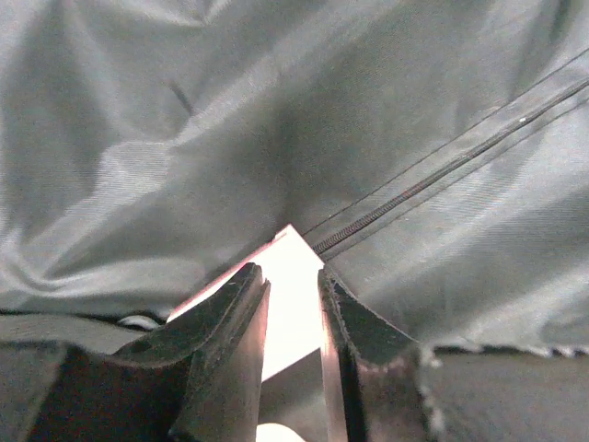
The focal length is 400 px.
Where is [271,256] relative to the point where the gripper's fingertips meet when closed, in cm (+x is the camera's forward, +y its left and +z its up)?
(2.5, 0.8, 0.3)

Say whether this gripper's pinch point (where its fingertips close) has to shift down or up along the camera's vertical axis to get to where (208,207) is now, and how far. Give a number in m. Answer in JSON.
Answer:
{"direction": "up", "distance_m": 0.024}

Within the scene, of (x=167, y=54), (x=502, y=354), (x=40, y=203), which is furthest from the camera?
(x=40, y=203)

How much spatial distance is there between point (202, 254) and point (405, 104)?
104mm

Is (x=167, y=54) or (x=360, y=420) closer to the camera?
(x=360, y=420)

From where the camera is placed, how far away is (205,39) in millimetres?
136

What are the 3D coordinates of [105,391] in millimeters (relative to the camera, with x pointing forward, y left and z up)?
(41, 19, -18)

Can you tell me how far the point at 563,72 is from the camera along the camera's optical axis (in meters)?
0.141

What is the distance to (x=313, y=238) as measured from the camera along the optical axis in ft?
0.569

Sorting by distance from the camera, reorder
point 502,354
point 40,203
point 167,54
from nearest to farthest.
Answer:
point 502,354 < point 167,54 < point 40,203

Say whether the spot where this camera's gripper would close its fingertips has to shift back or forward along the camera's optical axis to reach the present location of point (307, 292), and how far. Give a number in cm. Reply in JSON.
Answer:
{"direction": "forward", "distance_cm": 2.9}

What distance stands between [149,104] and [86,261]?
74 millimetres

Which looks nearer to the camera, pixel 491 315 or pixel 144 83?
pixel 144 83

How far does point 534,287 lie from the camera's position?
0.165 m

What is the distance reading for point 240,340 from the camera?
94 millimetres

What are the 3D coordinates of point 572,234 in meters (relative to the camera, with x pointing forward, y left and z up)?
(0.157, -0.113, -0.005)

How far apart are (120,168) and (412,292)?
132 millimetres

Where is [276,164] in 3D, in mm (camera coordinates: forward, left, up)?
(159, 7, 22)

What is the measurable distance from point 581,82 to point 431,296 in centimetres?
10.0

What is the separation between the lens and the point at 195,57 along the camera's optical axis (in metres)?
0.139

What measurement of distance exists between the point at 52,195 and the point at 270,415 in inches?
5.56

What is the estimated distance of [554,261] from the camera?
16.1cm

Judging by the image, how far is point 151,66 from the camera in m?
0.141

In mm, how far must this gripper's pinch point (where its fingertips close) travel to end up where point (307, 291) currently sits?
32

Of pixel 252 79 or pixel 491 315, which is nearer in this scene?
pixel 252 79

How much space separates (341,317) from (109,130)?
11.4 cm

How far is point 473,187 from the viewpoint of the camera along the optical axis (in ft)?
0.524
